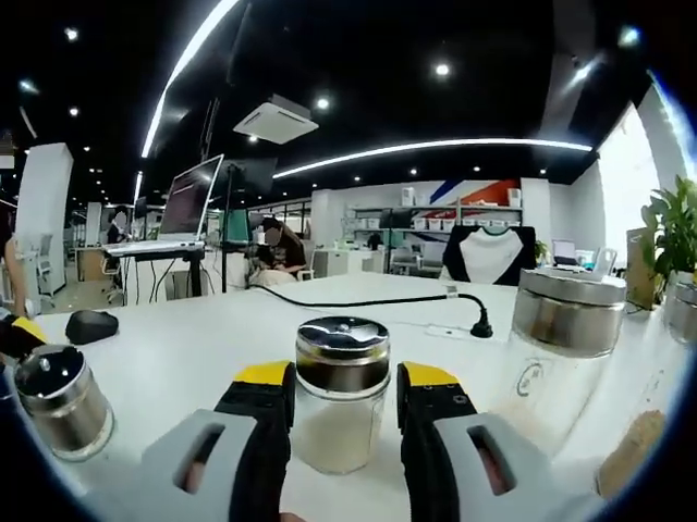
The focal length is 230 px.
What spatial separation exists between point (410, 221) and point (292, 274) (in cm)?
222.2

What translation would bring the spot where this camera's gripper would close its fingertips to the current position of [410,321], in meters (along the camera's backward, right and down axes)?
(-0.253, 0.098, 0.050)

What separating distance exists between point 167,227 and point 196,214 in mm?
218

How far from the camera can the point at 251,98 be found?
2.460m

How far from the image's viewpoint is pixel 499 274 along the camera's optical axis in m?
0.802

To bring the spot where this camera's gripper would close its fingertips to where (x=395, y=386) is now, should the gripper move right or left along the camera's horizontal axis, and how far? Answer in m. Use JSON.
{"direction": "right", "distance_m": 0.034}

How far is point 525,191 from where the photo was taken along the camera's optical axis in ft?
11.387

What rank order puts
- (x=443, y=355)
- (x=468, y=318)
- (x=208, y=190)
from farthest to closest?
(x=208, y=190), (x=468, y=318), (x=443, y=355)

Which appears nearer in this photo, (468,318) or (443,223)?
(468,318)

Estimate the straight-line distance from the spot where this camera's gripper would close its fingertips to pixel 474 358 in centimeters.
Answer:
18.4

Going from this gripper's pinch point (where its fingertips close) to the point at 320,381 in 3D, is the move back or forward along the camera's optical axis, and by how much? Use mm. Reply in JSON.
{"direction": "back", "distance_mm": 39}

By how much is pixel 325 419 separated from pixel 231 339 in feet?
0.753

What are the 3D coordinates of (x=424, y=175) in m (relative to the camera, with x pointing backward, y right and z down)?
(-4.911, 1.806, -1.995)

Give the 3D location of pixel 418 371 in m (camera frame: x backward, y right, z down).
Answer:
(-0.093, 0.033, 0.050)

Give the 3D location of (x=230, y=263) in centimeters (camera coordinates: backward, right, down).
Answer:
(-193.7, -107.3, 2.6)

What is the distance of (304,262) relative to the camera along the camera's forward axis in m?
2.277

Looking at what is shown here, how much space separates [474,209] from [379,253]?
7.337 ft

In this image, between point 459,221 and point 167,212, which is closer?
point 167,212

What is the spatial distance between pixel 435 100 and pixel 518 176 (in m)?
2.693

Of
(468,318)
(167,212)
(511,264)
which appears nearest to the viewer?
(468,318)

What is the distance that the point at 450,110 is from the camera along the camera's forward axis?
2.612 metres

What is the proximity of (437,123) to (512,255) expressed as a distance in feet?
10.729

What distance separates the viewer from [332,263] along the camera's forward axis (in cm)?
341.0

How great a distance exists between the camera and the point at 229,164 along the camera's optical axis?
1601 millimetres

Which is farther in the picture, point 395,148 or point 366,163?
point 366,163

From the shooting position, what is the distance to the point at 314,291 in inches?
23.18

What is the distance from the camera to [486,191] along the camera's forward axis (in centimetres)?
412.0
